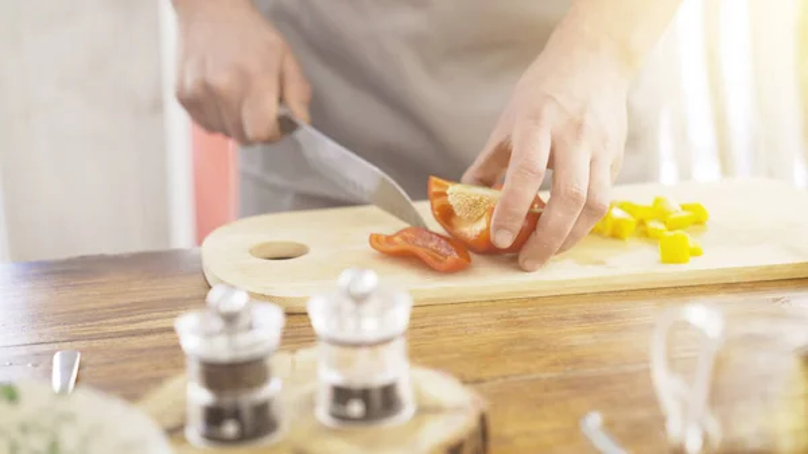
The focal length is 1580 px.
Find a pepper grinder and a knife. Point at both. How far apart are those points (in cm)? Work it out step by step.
Pepper grinder: at (230, 369), depth: about 84.8 cm
Knife: at (349, 170), depth: about 128.2 cm
Gap in the image plane: about 13.2 cm
Depth gap = 128.2 - 84.8 = 43.4 cm
Total distance = sqrt(gap in the image plane^2 + depth gap^2) = sqrt(13.2^2 + 43.4^2) = 45.4 cm
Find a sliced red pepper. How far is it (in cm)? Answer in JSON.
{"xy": [476, 214], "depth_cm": 119.9}
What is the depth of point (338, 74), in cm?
142.9
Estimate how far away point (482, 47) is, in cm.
139.4
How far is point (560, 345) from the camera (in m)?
1.023
